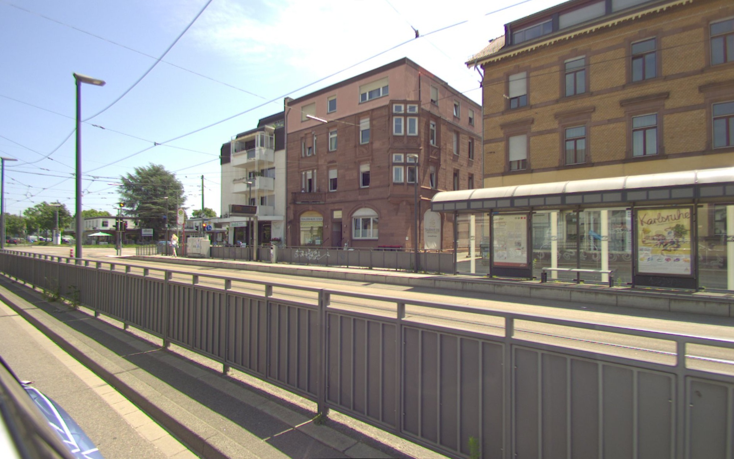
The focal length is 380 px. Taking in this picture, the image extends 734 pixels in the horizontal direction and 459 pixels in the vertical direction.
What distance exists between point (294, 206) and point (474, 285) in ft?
78.5

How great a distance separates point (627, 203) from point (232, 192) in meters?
36.6

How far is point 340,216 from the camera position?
32143mm

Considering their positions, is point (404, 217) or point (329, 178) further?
point (329, 178)

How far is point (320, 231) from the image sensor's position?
111ft

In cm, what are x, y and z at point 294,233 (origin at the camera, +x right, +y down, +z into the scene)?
(-580, 42, 3325)

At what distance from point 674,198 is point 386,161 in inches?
831

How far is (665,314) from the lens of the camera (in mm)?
8437

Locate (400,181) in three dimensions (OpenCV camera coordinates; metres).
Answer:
(2.87, -3.39, 28.19)

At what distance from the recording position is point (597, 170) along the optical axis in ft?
65.1

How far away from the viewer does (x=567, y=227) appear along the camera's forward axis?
835 inches

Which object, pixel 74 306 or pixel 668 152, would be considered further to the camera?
pixel 668 152

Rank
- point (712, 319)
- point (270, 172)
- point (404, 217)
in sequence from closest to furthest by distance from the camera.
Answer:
point (712, 319), point (404, 217), point (270, 172)

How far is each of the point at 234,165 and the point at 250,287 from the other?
29188 millimetres

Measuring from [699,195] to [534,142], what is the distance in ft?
46.4

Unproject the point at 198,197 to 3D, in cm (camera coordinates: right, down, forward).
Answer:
(-1763, -322, 4119)

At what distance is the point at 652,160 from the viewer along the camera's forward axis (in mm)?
18273

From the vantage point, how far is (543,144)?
2163 cm

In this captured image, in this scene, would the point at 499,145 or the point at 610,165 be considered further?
the point at 499,145

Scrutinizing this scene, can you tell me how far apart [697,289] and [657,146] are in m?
11.9

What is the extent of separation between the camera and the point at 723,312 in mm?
7932

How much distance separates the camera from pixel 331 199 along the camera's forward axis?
32822 mm

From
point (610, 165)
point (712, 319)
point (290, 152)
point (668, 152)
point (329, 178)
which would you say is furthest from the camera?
point (290, 152)
